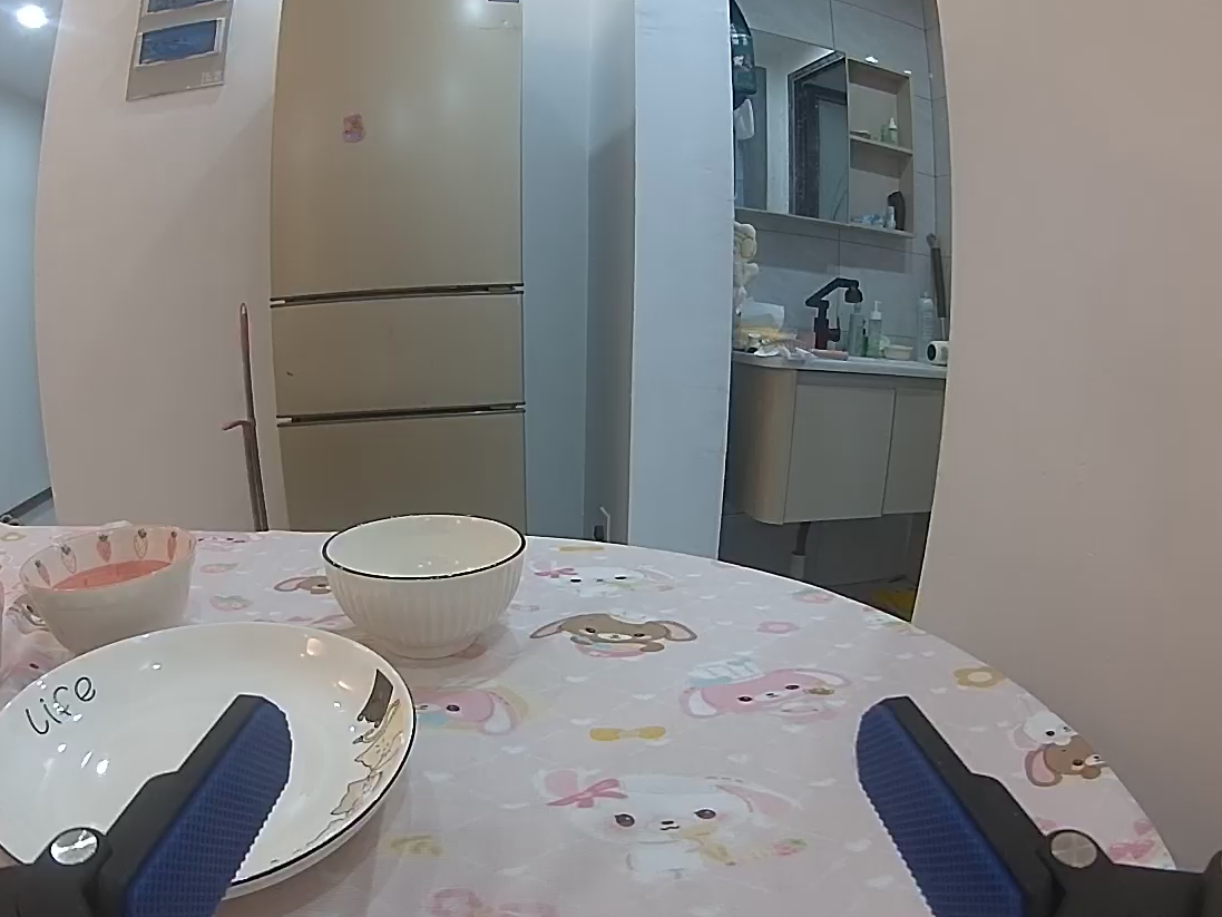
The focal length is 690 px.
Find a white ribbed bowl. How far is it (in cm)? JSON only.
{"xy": [422, 584], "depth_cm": 33.4}
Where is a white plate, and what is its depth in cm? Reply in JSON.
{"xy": [76, 744], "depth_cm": 24.5}
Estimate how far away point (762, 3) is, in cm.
171.1
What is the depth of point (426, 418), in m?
1.365
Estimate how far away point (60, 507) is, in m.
1.680
